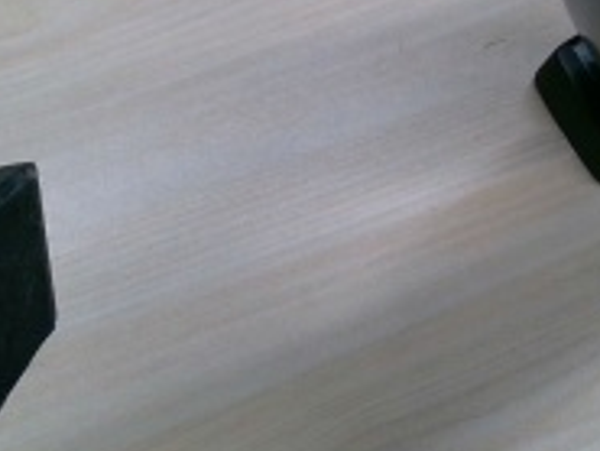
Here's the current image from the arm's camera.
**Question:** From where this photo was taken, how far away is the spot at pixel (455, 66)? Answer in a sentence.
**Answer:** The camera is separated from the spot at pixel (455, 66) by 220 millimetres.

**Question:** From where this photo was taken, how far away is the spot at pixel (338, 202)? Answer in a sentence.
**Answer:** The camera is separated from the spot at pixel (338, 202) by 200 millimetres.

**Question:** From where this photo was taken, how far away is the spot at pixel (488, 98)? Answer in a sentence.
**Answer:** The camera is separated from the spot at pixel (488, 98) by 217 millimetres.

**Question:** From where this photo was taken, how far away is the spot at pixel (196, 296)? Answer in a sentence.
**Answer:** The camera is separated from the spot at pixel (196, 296) by 187 millimetres.

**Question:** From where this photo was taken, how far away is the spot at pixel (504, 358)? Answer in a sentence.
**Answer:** The camera is separated from the spot at pixel (504, 358) by 189 millimetres.

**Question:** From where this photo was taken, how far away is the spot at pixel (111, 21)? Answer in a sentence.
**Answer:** The camera is separated from the spot at pixel (111, 21) by 214 millimetres.

